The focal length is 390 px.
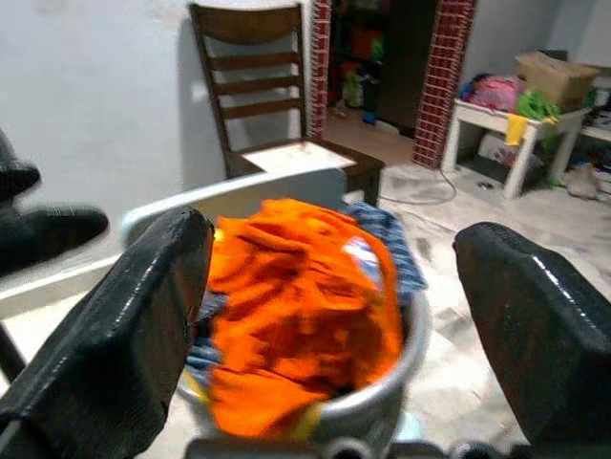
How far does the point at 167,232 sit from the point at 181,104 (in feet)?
4.24

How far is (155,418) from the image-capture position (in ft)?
0.23

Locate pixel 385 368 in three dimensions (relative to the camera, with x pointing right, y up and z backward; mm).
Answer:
(83, -149, -408)

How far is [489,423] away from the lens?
0.93m

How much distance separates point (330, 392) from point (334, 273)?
0.370 feet

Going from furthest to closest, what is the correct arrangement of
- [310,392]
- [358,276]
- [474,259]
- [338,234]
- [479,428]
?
[479,428]
[338,234]
[358,276]
[310,392]
[474,259]

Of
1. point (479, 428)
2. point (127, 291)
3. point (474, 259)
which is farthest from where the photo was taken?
point (479, 428)

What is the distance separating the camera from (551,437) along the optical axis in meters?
0.07

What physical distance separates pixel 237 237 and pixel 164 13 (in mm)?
1003

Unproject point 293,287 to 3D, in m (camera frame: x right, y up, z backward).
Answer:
(-0.013, -0.060, -0.388)

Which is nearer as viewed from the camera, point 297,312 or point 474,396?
point 297,312

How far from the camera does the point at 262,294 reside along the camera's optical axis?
38.7cm

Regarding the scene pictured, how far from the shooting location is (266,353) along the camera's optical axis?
362mm

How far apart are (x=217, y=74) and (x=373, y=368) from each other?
1.13 meters

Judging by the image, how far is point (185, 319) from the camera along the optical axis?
81 mm

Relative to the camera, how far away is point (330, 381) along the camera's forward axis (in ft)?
1.22

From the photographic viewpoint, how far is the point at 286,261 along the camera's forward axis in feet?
1.31

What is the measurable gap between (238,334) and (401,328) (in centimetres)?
20.6

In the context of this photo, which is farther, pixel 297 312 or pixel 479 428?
pixel 479 428

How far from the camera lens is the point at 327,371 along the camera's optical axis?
0.37m

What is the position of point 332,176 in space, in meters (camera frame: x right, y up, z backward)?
(0.046, 0.090, -0.681)

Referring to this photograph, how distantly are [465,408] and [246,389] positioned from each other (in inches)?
33.04
